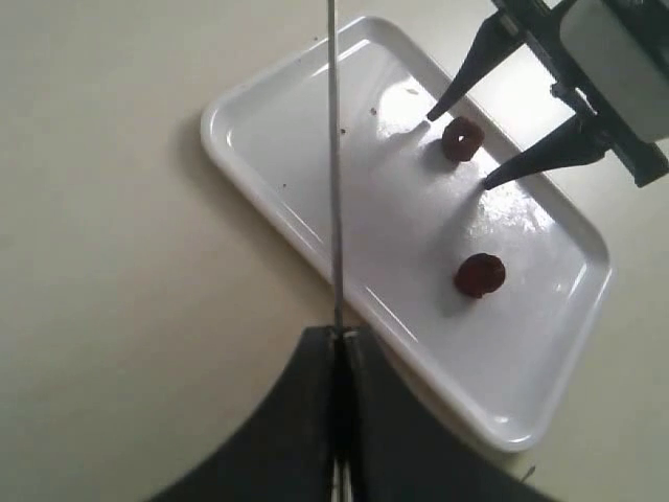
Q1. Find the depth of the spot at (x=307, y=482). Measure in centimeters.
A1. Roughly 6.2 cm

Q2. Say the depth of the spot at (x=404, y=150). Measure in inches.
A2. Roughly 13.4 in

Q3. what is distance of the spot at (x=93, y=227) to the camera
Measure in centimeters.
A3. Roughly 24.0 cm

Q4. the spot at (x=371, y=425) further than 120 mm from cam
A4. No

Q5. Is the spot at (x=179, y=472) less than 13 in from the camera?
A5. Yes

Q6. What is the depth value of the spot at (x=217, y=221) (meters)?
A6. Roughly 0.267 m

